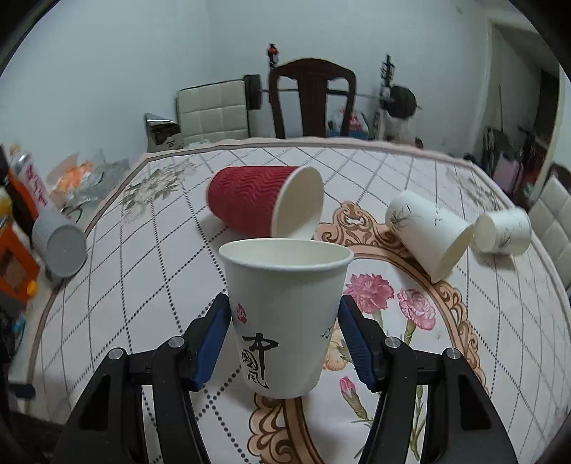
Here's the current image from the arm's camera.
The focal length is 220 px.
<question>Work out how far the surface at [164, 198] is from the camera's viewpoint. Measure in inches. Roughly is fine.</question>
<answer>Approximately 12 in.</answer>
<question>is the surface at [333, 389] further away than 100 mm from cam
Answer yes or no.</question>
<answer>Yes.</answer>
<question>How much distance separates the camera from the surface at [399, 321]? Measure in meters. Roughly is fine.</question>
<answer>About 0.17 m from the camera.</answer>
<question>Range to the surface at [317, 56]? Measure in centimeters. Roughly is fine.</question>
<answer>I'd say 145 cm.</answer>
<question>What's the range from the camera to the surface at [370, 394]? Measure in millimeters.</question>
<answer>Looks like 129 mm.</answer>
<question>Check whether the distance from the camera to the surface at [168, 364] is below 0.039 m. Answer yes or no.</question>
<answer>No.</answer>
